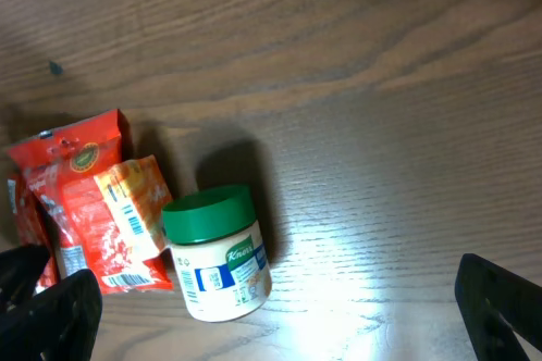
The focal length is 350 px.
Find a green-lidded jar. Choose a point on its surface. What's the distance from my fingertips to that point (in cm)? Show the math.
Where the fingertips would meet: pixel (268, 293), depth ≈ 9.5 cm
Green-lidded jar: pixel (210, 220), depth ≈ 23.2 cm
Forward = object depth - fingertip depth = 23.2 - 9.5 = 13.7 cm
Right of the fingertips ≈ -3.8 cm
Down from the fingertips ≈ 0.2 cm
Distance = √(forward² + right² + down²) = √(13.7² + (-3.8)² + 0.2²) = 14.2 cm
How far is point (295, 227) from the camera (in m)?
0.282
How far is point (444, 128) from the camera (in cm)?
23.8
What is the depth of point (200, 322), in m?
0.327
